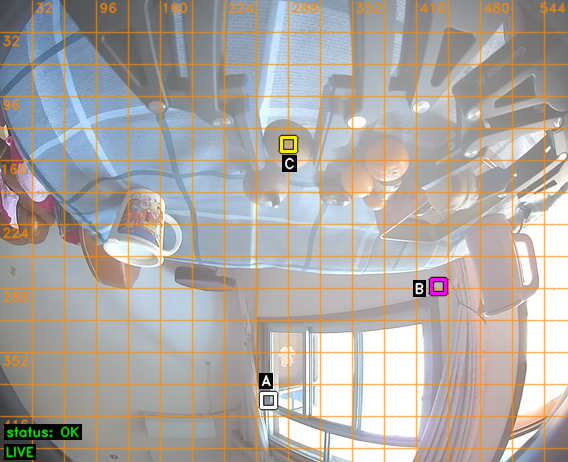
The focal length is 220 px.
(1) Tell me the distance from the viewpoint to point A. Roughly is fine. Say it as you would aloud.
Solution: one hundred seventy-three centimetres
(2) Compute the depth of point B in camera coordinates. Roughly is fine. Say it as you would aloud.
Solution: ninety-eight centimetres
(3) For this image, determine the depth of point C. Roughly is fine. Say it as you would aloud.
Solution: eleven centimetres
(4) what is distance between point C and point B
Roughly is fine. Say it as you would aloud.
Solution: one hundred twenty-eight centimetres
